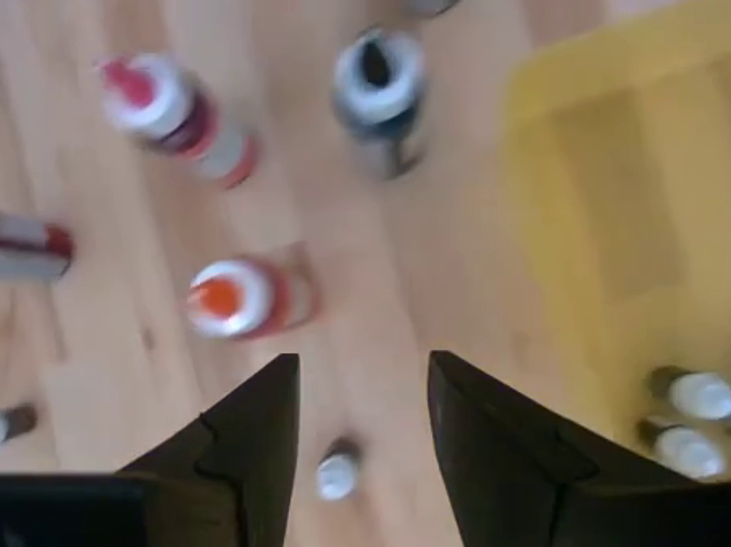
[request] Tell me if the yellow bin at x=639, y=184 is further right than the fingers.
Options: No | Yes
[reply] Yes
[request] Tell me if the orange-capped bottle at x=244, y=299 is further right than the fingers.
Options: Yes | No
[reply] No
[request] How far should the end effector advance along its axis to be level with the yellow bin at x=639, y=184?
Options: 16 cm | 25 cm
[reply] 16 cm
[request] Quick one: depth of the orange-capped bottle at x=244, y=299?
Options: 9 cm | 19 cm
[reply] 19 cm
